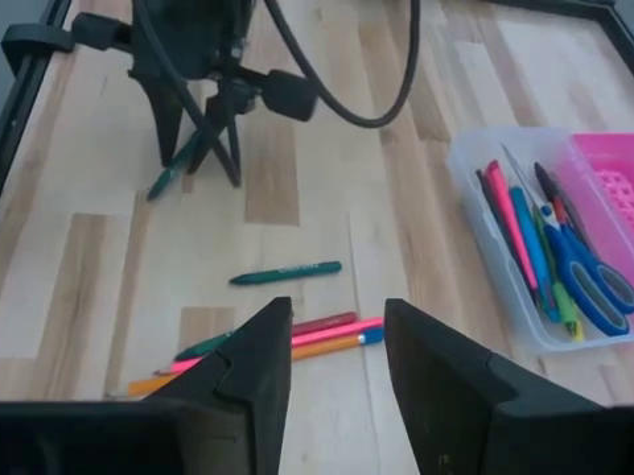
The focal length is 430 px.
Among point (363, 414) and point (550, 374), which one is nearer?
point (363, 414)

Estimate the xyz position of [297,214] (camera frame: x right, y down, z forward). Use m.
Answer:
(-0.017, -0.020, 0.367)

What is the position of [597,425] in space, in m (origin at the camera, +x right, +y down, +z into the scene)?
(0.027, 0.018, 0.041)

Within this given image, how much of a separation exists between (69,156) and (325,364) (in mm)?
268

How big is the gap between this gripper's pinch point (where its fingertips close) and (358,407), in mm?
211

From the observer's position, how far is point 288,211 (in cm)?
36.6

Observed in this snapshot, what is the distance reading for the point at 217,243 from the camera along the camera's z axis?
1.099ft

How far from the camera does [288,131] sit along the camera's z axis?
414mm

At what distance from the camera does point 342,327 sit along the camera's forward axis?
31.7 centimetres

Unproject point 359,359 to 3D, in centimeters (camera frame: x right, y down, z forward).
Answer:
(3.1, 8.9, 31.3)

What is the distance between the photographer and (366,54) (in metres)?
0.51

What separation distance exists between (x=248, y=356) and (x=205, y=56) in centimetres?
25.0

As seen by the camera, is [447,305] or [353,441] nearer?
[353,441]

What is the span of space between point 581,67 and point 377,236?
1.463 ft

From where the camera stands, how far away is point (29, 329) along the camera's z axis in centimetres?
27.2

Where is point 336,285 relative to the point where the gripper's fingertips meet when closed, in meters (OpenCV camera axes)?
(0.009, 0.019, 0.230)

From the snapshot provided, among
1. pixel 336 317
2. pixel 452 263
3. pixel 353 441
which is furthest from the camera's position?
pixel 452 263

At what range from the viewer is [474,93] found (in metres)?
0.51

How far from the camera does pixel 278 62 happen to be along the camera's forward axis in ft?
1.52

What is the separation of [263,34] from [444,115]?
8.76 inches

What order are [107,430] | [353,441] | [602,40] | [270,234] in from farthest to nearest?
[602,40] > [270,234] > [353,441] > [107,430]

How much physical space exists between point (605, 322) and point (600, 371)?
4.7 cm

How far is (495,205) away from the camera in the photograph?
16.12 inches

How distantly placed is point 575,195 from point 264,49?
1.162ft

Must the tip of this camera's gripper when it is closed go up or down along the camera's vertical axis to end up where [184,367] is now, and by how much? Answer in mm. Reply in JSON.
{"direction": "down", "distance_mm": 67}

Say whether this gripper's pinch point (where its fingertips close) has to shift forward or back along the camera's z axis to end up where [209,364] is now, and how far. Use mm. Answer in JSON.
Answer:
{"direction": "back", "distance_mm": 41}

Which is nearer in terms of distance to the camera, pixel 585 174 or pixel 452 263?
pixel 452 263
